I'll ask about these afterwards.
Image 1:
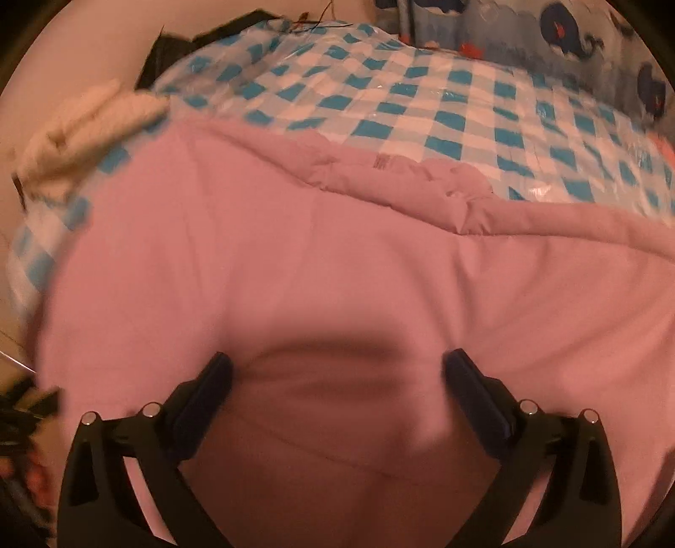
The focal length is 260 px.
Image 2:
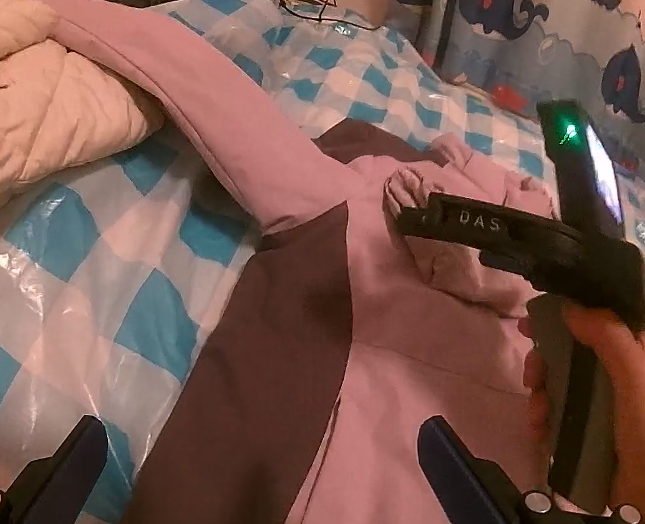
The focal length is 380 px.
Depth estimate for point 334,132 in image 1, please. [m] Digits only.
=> 0.363
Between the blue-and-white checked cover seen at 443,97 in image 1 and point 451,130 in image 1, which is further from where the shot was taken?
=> blue-and-white checked cover seen at 443,97 in image 1
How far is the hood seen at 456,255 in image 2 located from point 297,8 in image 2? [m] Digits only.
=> 0.576
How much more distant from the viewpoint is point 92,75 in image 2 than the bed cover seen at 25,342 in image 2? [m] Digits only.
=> 0.071
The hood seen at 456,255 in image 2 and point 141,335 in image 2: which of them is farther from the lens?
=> hood seen at 456,255 in image 2
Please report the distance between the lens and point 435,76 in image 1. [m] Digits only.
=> 0.443
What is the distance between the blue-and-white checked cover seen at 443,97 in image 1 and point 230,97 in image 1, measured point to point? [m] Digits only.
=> 0.453
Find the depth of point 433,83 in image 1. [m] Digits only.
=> 0.433
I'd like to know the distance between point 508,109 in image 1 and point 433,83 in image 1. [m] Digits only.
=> 0.180
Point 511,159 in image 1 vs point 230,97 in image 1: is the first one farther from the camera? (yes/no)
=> no
